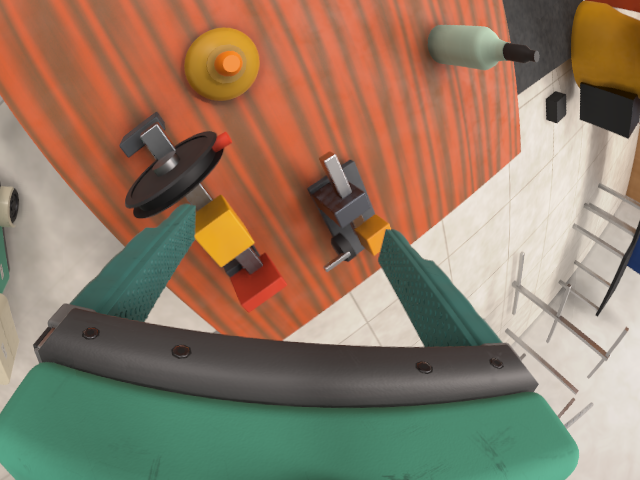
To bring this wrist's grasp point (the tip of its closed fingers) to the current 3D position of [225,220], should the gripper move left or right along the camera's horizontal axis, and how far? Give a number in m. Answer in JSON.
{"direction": "left", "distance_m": 0.072}

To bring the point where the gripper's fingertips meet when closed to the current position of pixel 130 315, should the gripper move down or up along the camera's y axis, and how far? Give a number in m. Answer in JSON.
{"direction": "down", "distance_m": 0.032}

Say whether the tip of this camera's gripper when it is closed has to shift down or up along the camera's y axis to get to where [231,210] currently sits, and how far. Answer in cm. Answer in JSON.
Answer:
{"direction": "up", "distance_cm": 2.6}

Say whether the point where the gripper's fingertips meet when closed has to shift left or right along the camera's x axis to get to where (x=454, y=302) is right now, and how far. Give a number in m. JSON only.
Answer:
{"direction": "right", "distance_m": 0.077}

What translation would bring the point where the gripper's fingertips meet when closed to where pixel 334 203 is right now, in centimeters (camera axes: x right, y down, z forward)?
(3.8, -4.4, 21.4)

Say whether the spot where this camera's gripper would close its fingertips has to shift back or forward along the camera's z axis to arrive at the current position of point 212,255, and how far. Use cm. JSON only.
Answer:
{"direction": "forward", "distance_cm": 11.1}

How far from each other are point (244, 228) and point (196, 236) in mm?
50

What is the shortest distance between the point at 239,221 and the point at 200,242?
0.04m

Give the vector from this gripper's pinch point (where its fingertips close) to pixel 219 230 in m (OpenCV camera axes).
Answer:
(-0.079, -0.006, 0.101)

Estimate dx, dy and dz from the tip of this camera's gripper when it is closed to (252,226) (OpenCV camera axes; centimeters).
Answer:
(-7.7, -1.5, 25.2)

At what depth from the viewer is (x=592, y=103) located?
1.68 m

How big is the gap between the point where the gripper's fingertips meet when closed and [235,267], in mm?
231

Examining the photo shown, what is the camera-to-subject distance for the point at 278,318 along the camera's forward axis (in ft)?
1.88

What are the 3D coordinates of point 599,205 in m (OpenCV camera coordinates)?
(4.299, -0.531, 3.720)

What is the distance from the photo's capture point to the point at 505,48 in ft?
1.11

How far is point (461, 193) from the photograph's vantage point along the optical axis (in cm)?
64.5

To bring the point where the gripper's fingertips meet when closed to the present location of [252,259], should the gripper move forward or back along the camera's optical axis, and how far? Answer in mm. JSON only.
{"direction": "forward", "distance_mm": 190}

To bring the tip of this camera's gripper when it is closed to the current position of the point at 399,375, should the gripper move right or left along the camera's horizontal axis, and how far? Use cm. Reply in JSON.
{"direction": "right", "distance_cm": 3.8}

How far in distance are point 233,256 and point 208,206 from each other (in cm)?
5.9

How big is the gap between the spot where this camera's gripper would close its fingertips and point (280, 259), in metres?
0.31
